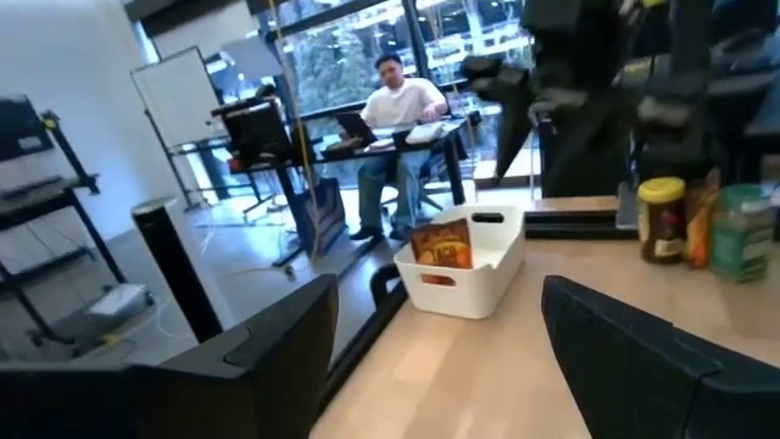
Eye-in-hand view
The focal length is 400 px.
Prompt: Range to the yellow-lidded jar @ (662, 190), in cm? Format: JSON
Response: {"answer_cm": 49.0}

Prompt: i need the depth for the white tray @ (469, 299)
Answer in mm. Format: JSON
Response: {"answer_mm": 504}

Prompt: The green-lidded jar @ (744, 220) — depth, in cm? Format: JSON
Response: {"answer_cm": 43.1}

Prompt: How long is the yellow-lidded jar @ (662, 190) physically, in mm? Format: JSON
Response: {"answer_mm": 111}

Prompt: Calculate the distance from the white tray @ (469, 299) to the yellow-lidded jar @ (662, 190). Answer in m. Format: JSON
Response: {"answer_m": 0.276}

